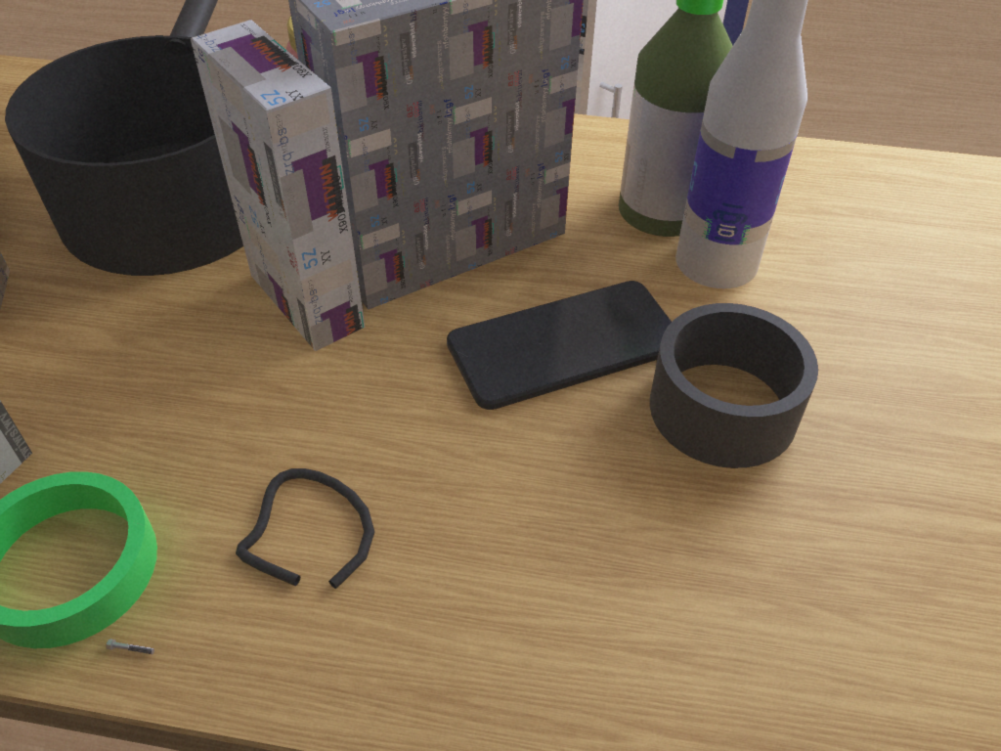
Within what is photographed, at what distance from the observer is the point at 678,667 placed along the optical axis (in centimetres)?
45.6

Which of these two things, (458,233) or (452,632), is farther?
(458,233)

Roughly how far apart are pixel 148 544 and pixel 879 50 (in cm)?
272.9

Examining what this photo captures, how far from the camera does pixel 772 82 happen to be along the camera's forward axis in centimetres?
53.4

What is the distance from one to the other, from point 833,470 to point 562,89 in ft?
0.962

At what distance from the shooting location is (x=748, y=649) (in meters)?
0.462

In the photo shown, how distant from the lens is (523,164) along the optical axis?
0.614 meters

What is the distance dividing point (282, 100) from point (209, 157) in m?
0.155

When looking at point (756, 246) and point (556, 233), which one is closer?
point (756, 246)

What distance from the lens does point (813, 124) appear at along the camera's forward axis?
2382 mm

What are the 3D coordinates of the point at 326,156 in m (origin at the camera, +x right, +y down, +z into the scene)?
(-0.097, -0.122, 0.508)

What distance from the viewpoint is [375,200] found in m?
0.567

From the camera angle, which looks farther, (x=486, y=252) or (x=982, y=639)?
(x=486, y=252)

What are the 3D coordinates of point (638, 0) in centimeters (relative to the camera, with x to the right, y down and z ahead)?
(19.5, -52.8, 127.8)

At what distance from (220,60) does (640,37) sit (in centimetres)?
96.4

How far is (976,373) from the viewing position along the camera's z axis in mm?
593

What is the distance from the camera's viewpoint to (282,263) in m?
0.570
